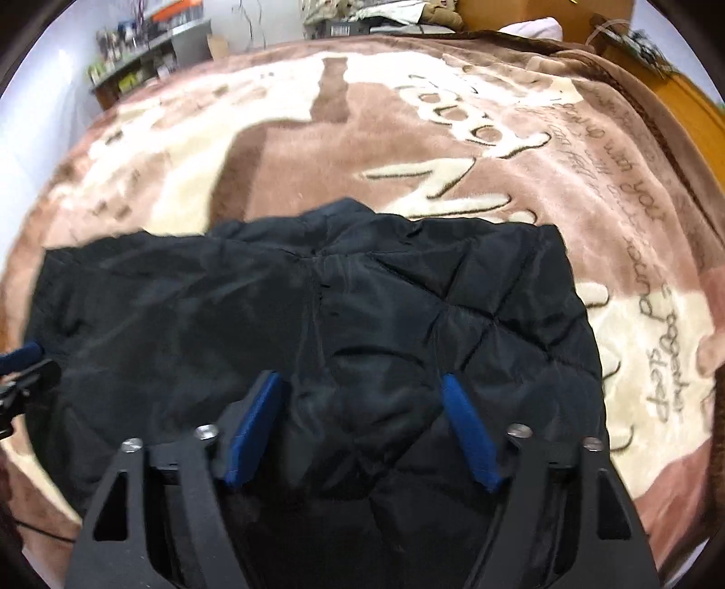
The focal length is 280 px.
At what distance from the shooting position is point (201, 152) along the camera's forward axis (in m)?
0.333

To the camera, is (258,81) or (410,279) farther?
(258,81)

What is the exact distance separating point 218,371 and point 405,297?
9.4cm

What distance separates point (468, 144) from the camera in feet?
1.005

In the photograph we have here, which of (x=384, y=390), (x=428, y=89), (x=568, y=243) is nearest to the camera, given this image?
(x=384, y=390)

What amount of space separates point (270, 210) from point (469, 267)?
9.13 inches

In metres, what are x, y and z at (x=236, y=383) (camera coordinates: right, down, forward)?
(-0.055, 0.035, 0.112)

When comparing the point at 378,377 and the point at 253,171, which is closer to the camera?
the point at 378,377

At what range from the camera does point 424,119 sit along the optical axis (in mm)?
335

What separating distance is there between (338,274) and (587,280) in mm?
255

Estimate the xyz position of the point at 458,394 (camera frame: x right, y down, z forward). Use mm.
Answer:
(36, 33, 95)

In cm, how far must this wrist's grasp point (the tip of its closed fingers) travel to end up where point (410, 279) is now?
5.4

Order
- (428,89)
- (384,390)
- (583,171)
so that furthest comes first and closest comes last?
(428,89) → (583,171) → (384,390)

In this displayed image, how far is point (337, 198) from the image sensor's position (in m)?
0.286

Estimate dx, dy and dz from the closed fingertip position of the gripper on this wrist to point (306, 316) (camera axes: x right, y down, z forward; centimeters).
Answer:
(-2.7, -3.1, 0.2)

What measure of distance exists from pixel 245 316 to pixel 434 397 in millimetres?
95

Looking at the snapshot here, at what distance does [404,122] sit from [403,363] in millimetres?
355

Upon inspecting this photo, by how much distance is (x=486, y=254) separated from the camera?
0.425 ft

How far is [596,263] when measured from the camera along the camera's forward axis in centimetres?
22.1

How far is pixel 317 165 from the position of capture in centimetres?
30.2

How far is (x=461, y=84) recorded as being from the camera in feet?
1.342

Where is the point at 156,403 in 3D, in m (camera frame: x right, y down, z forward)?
(-0.098, 0.048, 0.100)

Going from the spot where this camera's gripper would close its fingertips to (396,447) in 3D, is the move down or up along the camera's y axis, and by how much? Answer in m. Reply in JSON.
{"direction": "down", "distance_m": 0.023}

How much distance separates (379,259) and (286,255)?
0.049 m

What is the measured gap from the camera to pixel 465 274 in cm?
12.9

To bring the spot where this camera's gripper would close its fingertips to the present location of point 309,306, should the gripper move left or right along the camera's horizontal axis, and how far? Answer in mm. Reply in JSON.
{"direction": "left", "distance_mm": 26}

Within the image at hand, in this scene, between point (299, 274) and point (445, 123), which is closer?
point (299, 274)
